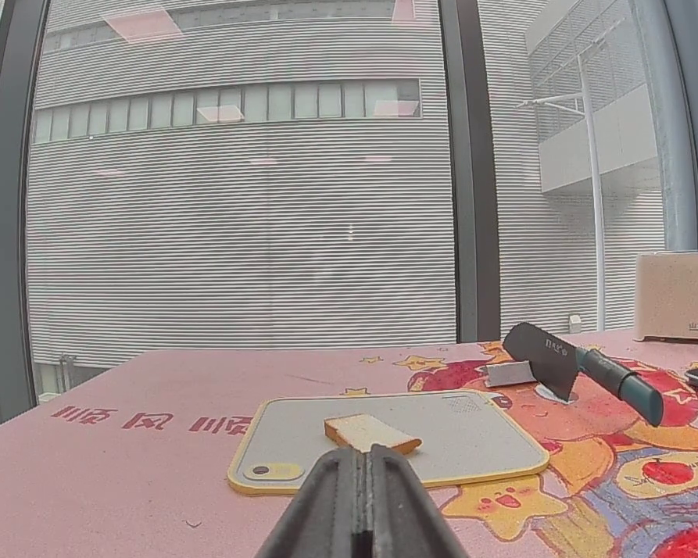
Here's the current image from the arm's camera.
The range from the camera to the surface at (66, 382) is 119.6 centimetres.
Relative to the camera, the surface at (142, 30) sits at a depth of 111.6 centimetres.
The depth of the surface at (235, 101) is 114.3 centimetres.
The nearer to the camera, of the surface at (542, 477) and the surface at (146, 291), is the surface at (542, 477).
